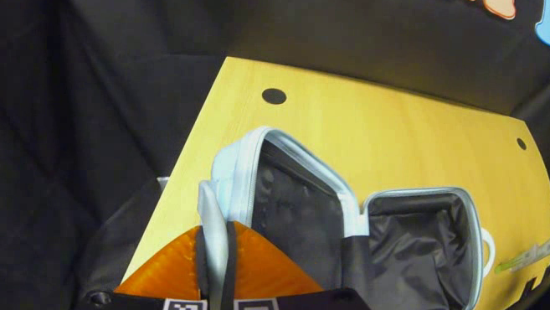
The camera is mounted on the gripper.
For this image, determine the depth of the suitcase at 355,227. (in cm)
34.1 centimeters.

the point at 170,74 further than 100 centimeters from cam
No.

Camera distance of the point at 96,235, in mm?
741 millimeters.

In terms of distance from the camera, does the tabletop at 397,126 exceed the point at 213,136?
Yes.

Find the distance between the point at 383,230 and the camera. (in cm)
38.3 centimeters.

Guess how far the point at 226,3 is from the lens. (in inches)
18.8 inches.

